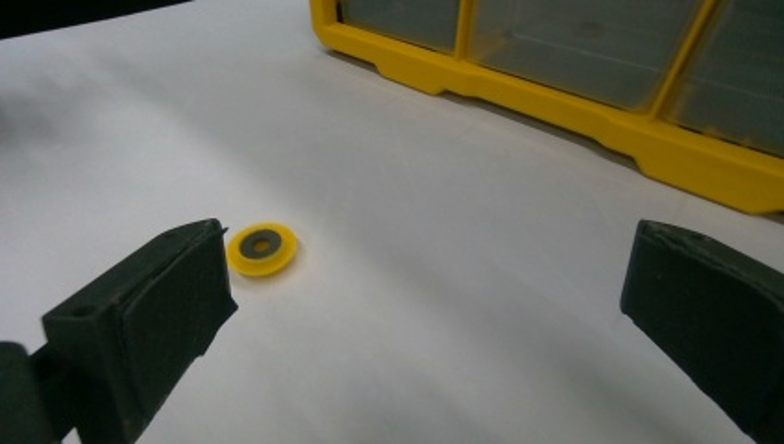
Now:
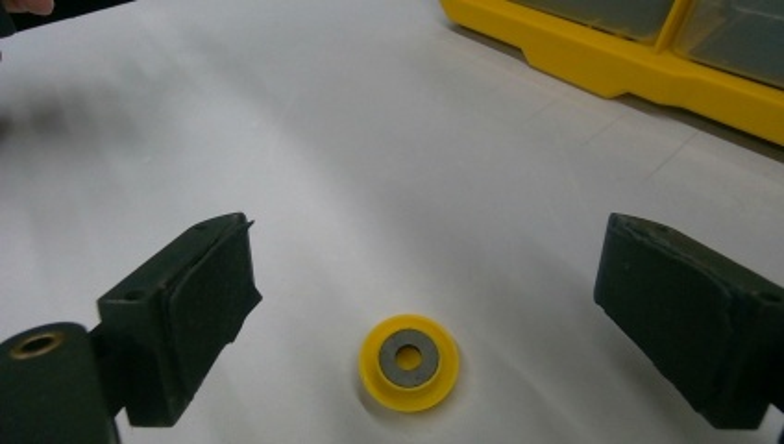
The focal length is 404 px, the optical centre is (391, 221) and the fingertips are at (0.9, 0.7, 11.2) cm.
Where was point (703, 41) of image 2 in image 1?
[490, 54]
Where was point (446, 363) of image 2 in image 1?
[287, 245]
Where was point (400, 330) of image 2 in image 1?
[257, 230]
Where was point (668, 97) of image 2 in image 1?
[467, 89]
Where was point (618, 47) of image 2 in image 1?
[434, 58]
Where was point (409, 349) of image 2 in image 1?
[262, 241]
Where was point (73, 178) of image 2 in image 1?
out of view
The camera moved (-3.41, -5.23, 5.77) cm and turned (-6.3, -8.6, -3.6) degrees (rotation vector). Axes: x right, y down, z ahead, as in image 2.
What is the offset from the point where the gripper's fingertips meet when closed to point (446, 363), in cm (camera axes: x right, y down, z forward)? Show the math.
Match in image 1: (287, 245)
Lens distortion: small
Corrected for the turn = (287, 245) rotated by (6.3, 8.6, 3.6) degrees = (350, 196)
Shift in y = 196 - 363 = -167 px
Pixels from centre = 196 - 221 = -25 px
Depth = (focal length * move down - pixels from centre * move ahead) / shift = (404 * (-5.23) - (-25) * 5.77) / (-167) = (-2112.92 - (-144.25)) / (-167) = -1968.67 / (-167) = 11.8 cm
Right of the camera = (x - centre x) * depth / focal length = (446 - 391) * 11.8 / 404 = 1.6 cm
Down from the camera = (y - centre y) * depth / focal length = (363 - 221) * 11.8 / 404 = 4.1 cm
Offset = (right, down, depth) - fingertips = (1.6, 4.1, 11.8) - (0.9, 0.7, 11.2) = (0.7, 3.4, 0.6) cm
Would the fingertips close on that exact spot? no
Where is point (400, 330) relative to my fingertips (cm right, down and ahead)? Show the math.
Match in image 1: (257, 230)
Lens distortion: small
Corrected for the turn = (257, 230) rotated by (6.3, 8.6, 3.6) degrees = (322, 180)
Shift in y = 180 - 330 = -150 px
Pixels from centre = 180 - 221 = -41 px
Depth = (focal length * move down - pixels from centre * move ahead) / shift = (404 * (-5.23) - (-41) * 5.77) / (-150) = (-2112.92 - (-236.57)) / (-150) = -1876.35 / (-150) = 12.5 cm
Right of the camera = (x - centre x) * depth / focal length = (400 - 391) * 12.5 / 404 = 0.3 cm
Down from the camera = (y - centre y) * depth / focal length = (330 - 221) * 12.5 / 404 = 3.4 cm
Offset = (right, down, depth) - fingertips = (0.3, 3.4, 12.5) - (0.9, 0.7, 11.2) = (-0.6, 2.7, 1.3) cm
Would the fingertips close on that exact spot? no
